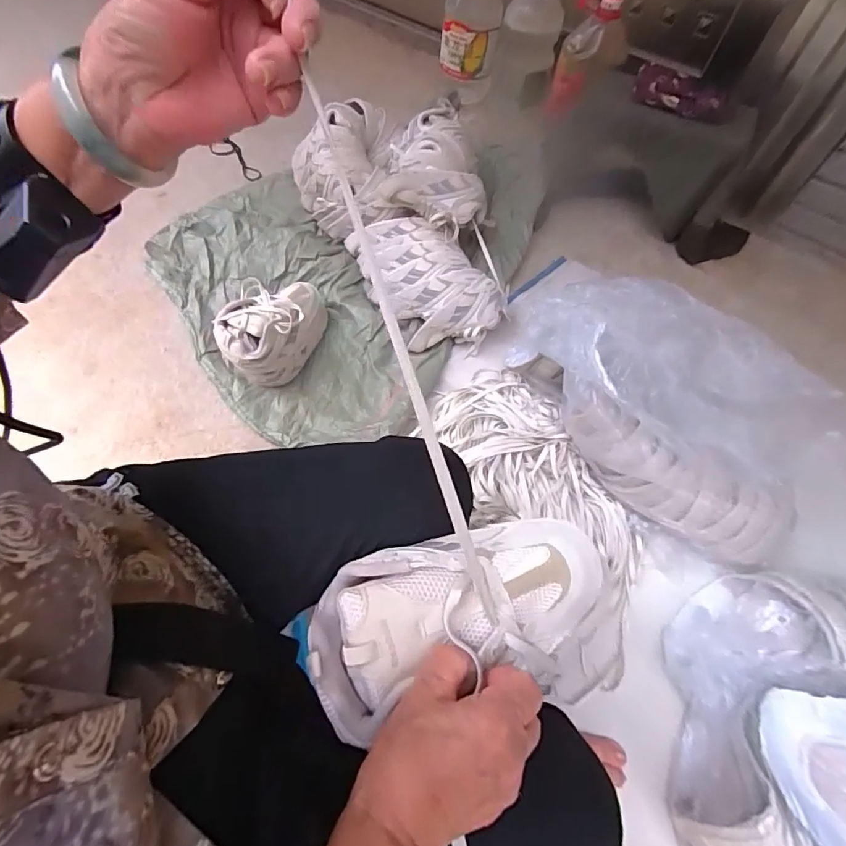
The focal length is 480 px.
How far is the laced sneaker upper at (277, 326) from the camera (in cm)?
90.4
